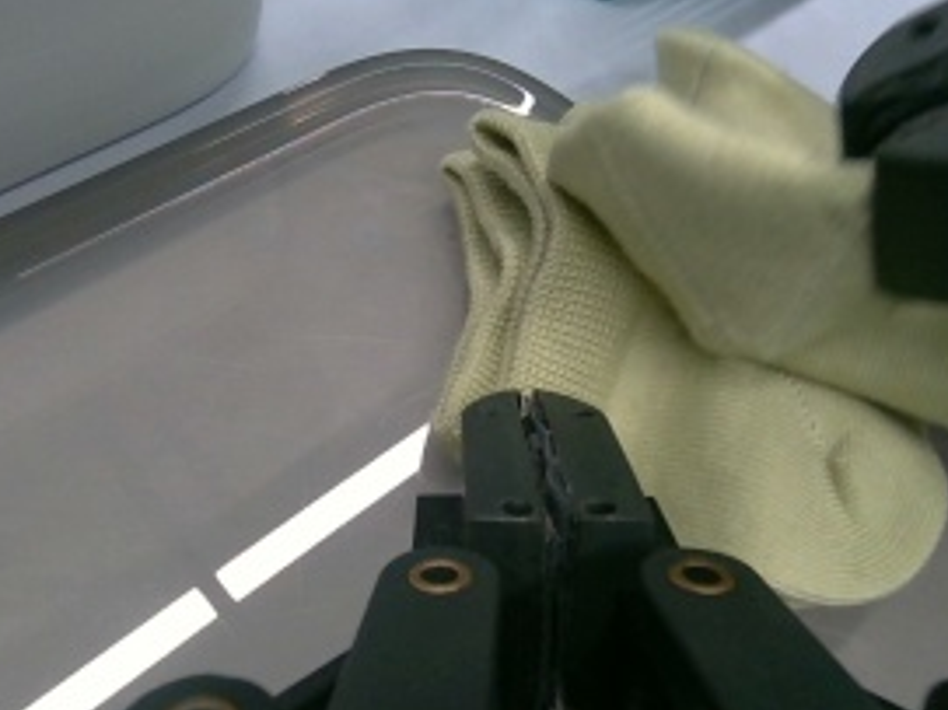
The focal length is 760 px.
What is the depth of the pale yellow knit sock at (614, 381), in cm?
11.7
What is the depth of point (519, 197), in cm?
12.6
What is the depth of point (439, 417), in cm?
12.0
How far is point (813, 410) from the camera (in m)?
0.113
